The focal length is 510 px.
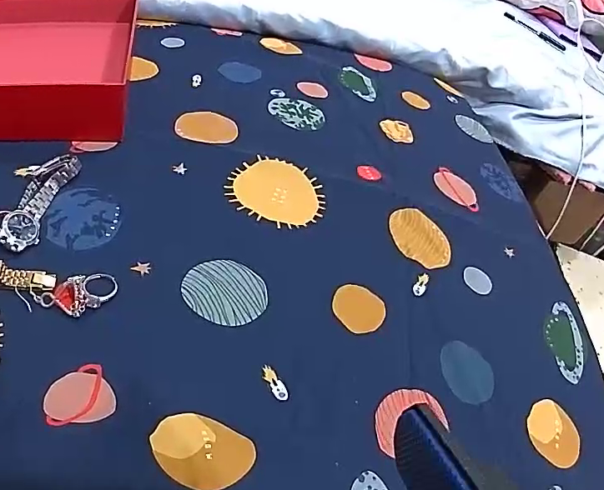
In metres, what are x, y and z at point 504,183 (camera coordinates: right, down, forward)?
(0.199, -0.060, 0.476)

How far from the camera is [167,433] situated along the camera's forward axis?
0.717ft

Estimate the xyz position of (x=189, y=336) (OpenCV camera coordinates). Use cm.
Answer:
(-5.9, 4.9, 26.8)

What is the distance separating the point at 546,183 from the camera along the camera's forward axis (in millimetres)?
708

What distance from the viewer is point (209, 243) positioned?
0.32 m

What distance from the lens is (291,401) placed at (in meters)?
0.26

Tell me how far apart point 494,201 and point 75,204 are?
0.35 m

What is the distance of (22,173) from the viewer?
31.6 centimetres

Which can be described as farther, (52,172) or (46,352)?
(52,172)

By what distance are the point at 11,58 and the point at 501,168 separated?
0.49m

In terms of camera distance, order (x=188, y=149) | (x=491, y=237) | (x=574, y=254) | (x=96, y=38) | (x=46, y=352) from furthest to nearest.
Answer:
(x=574, y=254), (x=96, y=38), (x=491, y=237), (x=188, y=149), (x=46, y=352)

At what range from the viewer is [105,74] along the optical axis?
42.7cm

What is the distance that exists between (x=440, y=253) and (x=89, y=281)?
0.24 meters

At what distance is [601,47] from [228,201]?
1.17 meters

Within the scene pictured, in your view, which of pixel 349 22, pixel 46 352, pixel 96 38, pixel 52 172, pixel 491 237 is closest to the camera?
pixel 46 352

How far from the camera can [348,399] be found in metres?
0.27

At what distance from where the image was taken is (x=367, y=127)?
18.44 inches

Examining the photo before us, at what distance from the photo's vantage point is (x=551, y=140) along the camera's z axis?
0.66 meters

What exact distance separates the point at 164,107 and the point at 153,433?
0.28 meters

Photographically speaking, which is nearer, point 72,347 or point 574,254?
point 72,347

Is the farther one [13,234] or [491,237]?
[491,237]

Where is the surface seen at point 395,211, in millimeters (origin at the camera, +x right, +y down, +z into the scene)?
(71, -26, 390)

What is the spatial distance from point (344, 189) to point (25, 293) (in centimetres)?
23.9
